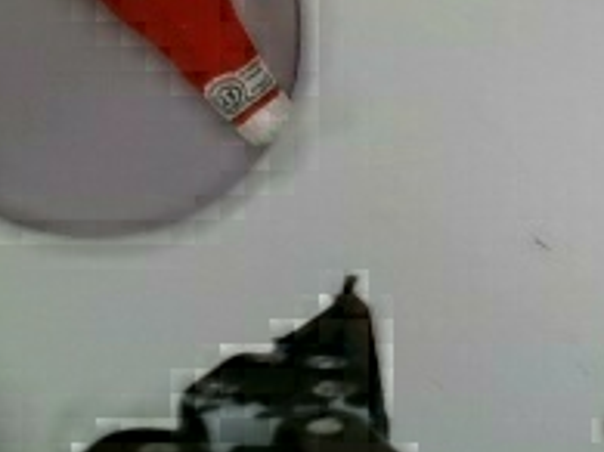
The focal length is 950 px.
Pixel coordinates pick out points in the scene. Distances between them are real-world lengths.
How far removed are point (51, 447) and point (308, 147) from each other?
218 millimetres

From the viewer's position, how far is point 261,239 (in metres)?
0.54

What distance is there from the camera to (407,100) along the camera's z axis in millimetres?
529

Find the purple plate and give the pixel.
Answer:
(85, 17)

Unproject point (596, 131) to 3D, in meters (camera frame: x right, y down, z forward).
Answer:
(0.165, -0.053, 0.532)

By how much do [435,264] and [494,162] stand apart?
66 millimetres

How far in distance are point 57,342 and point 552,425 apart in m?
0.28

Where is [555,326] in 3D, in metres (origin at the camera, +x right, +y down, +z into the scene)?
(0.142, 0.056, 0.535)

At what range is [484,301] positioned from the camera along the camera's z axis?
0.54m

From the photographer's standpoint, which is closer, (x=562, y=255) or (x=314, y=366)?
(x=314, y=366)

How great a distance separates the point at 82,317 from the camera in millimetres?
539

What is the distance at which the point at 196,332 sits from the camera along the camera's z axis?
0.54 m

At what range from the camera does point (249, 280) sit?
1.752ft

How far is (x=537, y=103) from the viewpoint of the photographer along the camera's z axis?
530mm

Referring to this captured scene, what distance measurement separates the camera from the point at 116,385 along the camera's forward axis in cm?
53.9

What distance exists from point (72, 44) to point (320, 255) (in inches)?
6.99

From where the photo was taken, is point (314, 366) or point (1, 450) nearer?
point (314, 366)
